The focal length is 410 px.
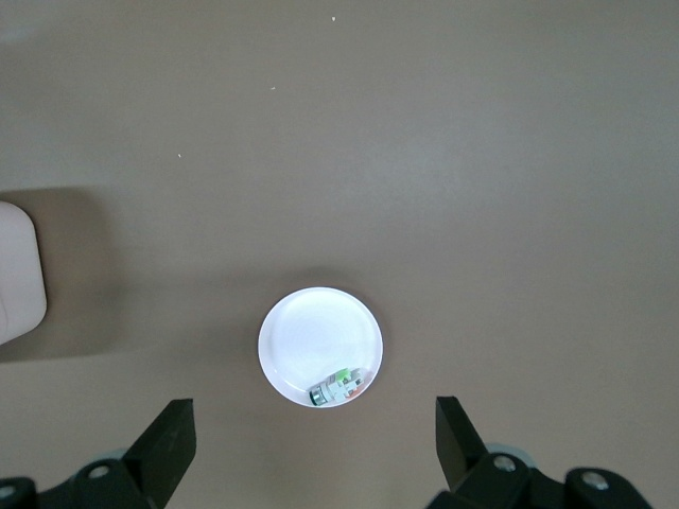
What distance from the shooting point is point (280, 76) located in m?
0.58

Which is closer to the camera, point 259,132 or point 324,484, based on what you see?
point 259,132

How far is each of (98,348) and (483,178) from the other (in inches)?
25.04

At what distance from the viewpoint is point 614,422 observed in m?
0.63

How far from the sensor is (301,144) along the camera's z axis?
59.2 cm

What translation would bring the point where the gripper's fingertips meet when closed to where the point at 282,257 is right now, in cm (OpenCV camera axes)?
(-7.7, -5.8, 44.7)

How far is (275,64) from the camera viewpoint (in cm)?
58.1

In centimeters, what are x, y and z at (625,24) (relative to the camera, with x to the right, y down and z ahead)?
(39.5, -32.3, 56.8)

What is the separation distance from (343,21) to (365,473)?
678 millimetres

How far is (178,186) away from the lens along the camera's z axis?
23.68 inches

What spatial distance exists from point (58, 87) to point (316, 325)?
0.51 meters

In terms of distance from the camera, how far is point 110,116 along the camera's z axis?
0.59 m

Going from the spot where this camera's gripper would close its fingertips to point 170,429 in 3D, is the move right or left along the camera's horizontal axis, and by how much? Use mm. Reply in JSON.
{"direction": "left", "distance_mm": 43}

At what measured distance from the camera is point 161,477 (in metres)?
0.12

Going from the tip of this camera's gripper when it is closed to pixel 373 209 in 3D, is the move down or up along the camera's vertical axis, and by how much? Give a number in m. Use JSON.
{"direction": "up", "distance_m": 0.128}

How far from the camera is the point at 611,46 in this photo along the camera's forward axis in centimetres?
57.1

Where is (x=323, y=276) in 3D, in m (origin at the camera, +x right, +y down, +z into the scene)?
(-0.028, 0.030, 0.613)

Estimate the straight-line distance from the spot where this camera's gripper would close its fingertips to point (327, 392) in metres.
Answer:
0.46

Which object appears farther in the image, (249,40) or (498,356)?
(498,356)

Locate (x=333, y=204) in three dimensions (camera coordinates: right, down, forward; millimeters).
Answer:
(-12, -76, 601)

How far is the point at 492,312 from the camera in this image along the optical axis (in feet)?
2.02

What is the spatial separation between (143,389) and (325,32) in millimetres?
600

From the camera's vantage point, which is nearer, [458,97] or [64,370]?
[458,97]

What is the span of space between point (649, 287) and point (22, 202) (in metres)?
0.94

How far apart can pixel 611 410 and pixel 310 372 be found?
0.47 m
